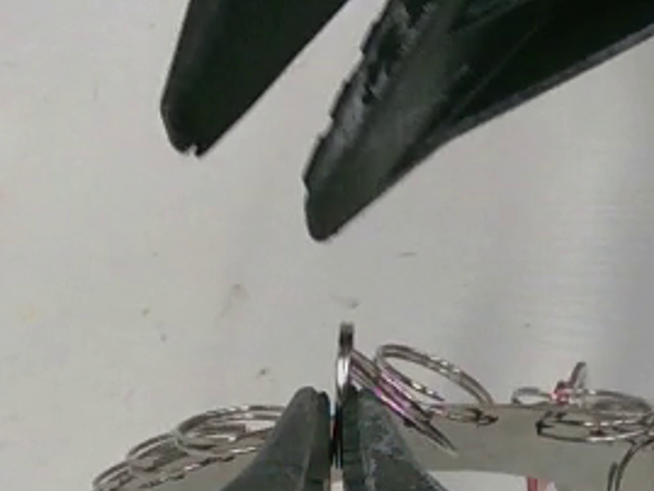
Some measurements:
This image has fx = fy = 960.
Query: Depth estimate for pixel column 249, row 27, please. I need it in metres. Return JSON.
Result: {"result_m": 0.15}
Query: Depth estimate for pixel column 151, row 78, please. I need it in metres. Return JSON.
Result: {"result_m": 0.48}
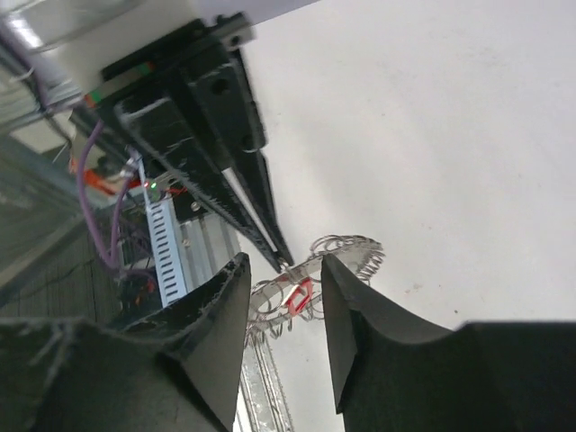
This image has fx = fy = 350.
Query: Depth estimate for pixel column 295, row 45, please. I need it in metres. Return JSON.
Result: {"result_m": 0.62}
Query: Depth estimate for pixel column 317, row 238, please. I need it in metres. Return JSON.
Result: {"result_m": 0.49}
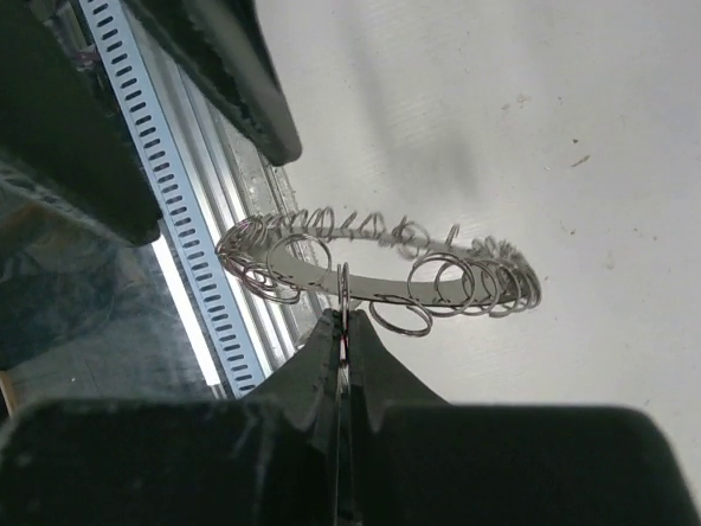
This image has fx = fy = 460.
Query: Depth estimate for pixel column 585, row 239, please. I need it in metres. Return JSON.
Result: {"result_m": 0.37}
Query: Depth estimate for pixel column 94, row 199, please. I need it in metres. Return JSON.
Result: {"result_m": 0.09}
